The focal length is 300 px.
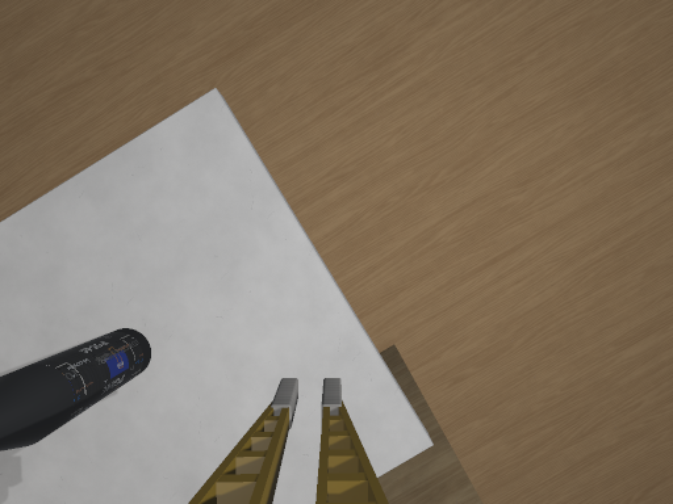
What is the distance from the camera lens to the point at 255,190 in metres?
0.364

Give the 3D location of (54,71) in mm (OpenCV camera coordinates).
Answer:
(-1150, -737, 1211)

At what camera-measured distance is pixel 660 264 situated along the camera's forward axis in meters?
1.230

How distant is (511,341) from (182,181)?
1.358 meters

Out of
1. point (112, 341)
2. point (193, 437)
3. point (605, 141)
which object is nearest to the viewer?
point (112, 341)

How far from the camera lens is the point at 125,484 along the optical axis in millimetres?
378

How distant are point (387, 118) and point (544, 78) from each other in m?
0.659

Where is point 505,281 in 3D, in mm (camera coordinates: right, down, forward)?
(703, 123, 1235)

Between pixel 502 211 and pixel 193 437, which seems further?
pixel 502 211

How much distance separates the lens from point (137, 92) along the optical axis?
1213 millimetres

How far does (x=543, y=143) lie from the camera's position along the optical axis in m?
1.214

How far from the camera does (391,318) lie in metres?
1.242

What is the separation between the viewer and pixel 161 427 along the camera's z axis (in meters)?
0.375

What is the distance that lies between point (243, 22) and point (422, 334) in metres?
1.471

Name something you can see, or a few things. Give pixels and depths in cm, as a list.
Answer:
- bottle [67, 385]: 26.0 cm

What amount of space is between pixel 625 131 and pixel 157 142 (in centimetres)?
167.3

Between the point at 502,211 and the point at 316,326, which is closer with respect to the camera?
the point at 316,326

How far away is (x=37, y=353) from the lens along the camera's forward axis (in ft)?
1.222
